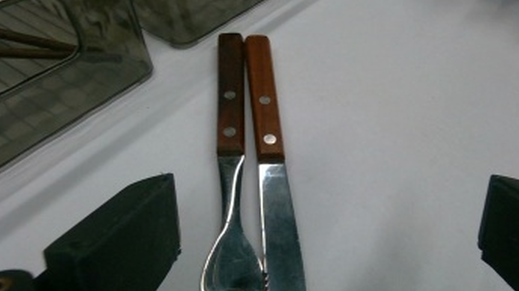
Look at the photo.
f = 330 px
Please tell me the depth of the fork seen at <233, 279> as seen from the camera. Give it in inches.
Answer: 4.9
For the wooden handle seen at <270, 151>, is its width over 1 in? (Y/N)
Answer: N
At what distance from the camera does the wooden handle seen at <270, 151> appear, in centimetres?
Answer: 15.4
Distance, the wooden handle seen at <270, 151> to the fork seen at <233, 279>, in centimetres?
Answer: 6.0
